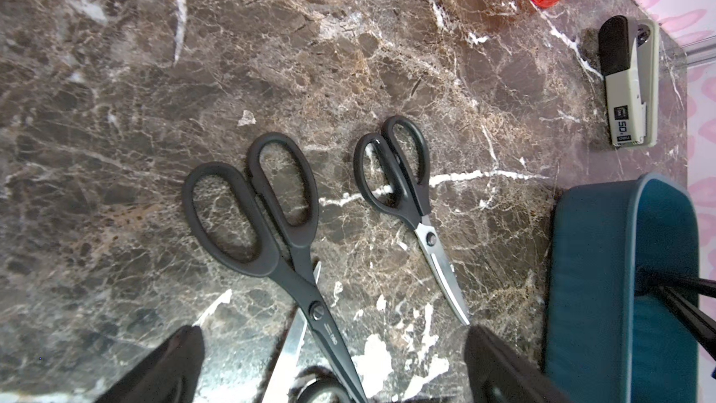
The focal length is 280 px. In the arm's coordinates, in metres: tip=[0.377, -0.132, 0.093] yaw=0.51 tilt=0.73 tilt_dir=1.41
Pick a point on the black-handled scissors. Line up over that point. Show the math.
Black-handled scissors: pixel (295, 279)
Going straight down, the gripper lands at: (267, 284)
Gap right in the picture ≈ 0.014 m
Gap up in the picture ≈ 0.003 m
Picture right, in the arm's axes = (cos(yaw), sin(yaw)) = (cos(0.51), sin(0.51)) = (0.873, 0.488)
Picture up, in the arm's axes = (-sin(yaw), cos(yaw)) = (-0.488, 0.873)
Move = gap right · picture right + gap up · picture up = 0.014 · (0.873, 0.488) + 0.003 · (-0.488, 0.873) = (0.011, 0.009) m
Goal = tip + move = (0.377, -0.132) + (0.011, 0.009) = (0.388, -0.123) m
Distance to move = √(0.011² + 0.009²) = 0.014 m
Lined up already (within 0.02 m)? 0.014 < 0.02, so yes
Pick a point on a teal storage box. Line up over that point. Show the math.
Teal storage box: pixel (620, 359)
Going straight down, the gripper lands at: (267, 284)
Gap right in the picture ≈ 0.255 m
Gap up in the picture ≈ -0.069 m
Picture right, in the arm's axes = (cos(yaw), sin(yaw)) = (cos(0.51), sin(0.51)) = (0.873, 0.488)
Picture up, in the arm's axes = (-sin(yaw), cos(yaw)) = (-0.488, 0.873)
Move = gap right · picture right + gap up · picture up = 0.255 · (0.873, 0.488) + (-0.069) · (-0.488, 0.873) = (0.256, 0.064) m
Goal = tip + move = (0.377, -0.132) + (0.256, 0.064) = (0.633, -0.068) m
Distance to move = √(0.256² + 0.064²) = 0.264 m
Lined up already (within 0.02 m)? 0.264 ≥ 0.02, so no
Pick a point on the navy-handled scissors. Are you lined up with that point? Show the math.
Navy-handled scissors: pixel (410, 189)
Going straight down, the gripper lands at: (267, 284)
Gap right in the picture ≈ 0.100 m
Gap up in the picture ≈ 0.053 m
Picture right, in the arm's axes = (cos(yaw), sin(yaw)) = (cos(0.51), sin(0.51)) = (0.873, 0.488)
Picture up, in the arm's axes = (-sin(yaw), cos(yaw)) = (-0.488, 0.873)
Move = gap right · picture right + gap up · picture up = 0.100 · (0.873, 0.488) + 0.053 · (-0.488, 0.873) = (0.061, 0.095) m
Goal = tip + move = (0.377, -0.132) + (0.061, 0.095) = (0.438, -0.037) m
Distance to move = √(0.061² + 0.095²) = 0.113 m
Lined up (within 0.02 m)? 0.113 ≥ 0.02, so no
